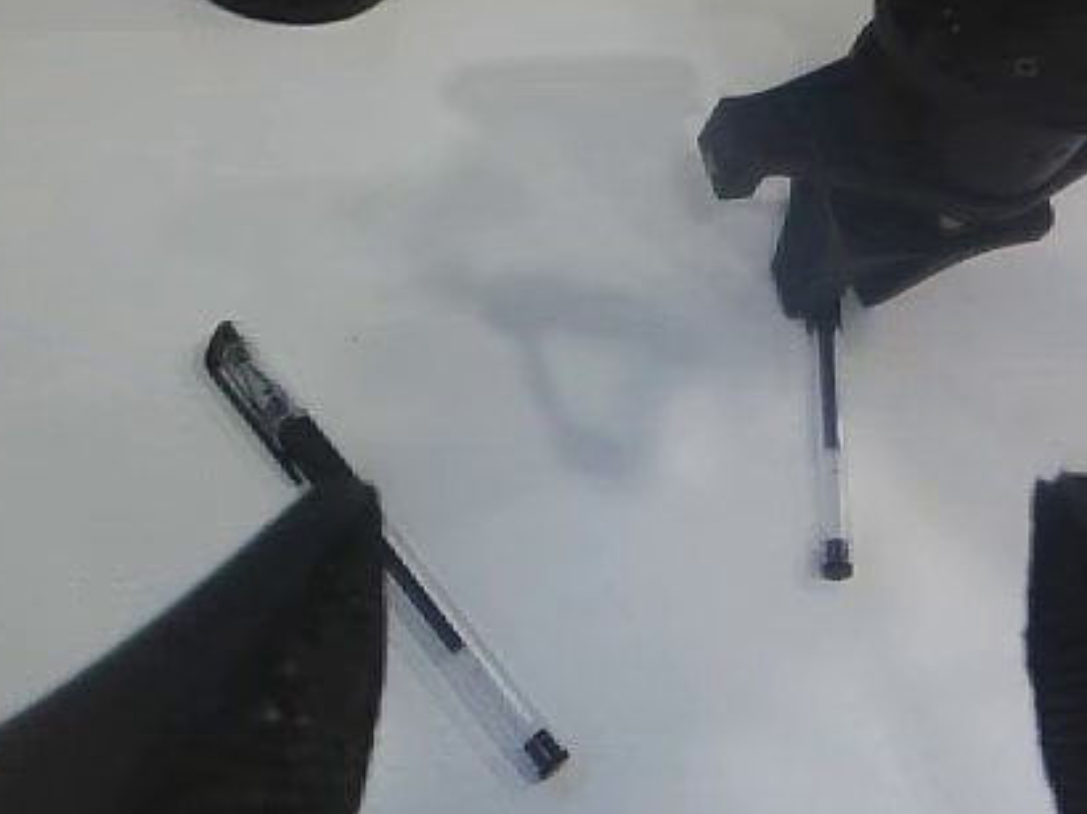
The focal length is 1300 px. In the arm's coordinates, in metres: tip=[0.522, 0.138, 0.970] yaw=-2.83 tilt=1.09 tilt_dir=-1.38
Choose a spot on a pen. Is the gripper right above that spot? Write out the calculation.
Pen: pixel (303, 452)
Going straight down, the gripper lands: below the picture
Offset right in the picture ≈ -0.058 m
Offset up in the picture ≈ 0.121 m
Picture right, in the arm's axes = (cos(yaw), sin(yaw)) = (cos(-2.83), sin(-2.83)) = (-0.952, -0.307)
Picture up, in the arm's axes = (-sin(yaw), cos(yaw)) = (0.307, -0.952)
Move = offset right × picture right + offset up × picture up = -0.058 × (-0.952, -0.307) + 0.121 × (0.307, -0.952) = (0.092, -0.097) m
Target = tip + move = (0.522, 0.138) + (0.092, -0.097) = (0.614, 0.041) m
Length of the move = √(0.092² + (-0.097)²) = 0.134 m
Lined up (within 0.02 m)? 0.134 ≥ 0.02, so no
